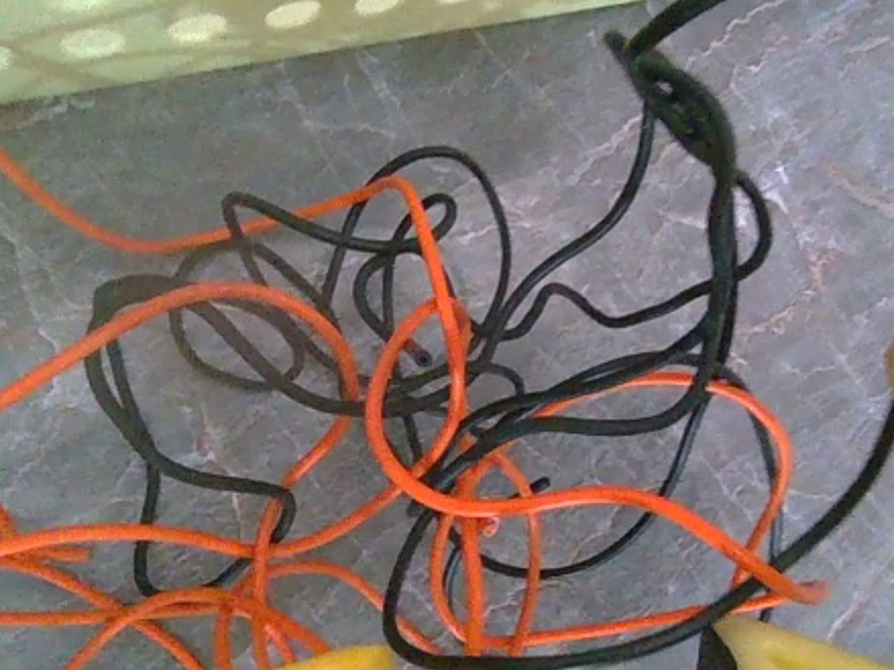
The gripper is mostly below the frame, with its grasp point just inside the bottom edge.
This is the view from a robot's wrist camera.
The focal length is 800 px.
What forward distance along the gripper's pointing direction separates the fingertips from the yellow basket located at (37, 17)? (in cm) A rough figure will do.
~4 cm

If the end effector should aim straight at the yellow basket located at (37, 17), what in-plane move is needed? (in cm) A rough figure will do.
7 cm to the left, 7 cm up

